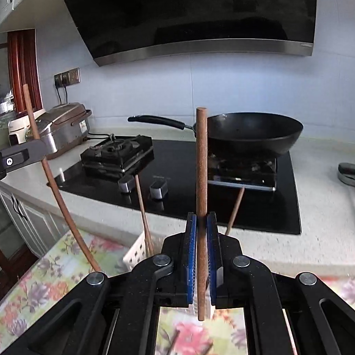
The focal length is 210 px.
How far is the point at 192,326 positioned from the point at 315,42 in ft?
3.11

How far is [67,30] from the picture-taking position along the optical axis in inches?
35.75

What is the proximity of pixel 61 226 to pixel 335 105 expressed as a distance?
1143mm

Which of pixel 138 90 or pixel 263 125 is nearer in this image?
pixel 263 125

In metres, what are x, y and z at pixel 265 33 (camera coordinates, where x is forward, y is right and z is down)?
(0.522, 0.269, -0.464)

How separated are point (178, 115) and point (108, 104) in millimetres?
407

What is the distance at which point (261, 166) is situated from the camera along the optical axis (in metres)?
0.52

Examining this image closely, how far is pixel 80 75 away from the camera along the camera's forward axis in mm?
1023

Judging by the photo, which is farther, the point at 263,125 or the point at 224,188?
the point at 263,125

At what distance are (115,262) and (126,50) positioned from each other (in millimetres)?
776

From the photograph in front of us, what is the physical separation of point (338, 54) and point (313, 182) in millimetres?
523

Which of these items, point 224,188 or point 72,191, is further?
point 72,191

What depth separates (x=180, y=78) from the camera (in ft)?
2.73

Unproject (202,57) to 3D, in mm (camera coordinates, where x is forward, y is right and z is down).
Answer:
(754, 91, -484)

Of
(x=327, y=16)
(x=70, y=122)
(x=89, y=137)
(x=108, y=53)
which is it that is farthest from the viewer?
(x=89, y=137)

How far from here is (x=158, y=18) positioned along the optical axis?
0.58 meters

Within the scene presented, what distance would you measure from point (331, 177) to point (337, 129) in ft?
0.96

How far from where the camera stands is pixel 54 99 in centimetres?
120.2

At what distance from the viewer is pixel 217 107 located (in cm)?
83.8

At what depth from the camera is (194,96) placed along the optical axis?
85.2cm

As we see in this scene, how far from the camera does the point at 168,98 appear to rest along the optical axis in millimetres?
900

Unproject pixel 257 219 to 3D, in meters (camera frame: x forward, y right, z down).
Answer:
(0.430, 0.173, 0.093)

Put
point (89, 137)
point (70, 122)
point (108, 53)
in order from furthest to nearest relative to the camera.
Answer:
1. point (89, 137)
2. point (70, 122)
3. point (108, 53)
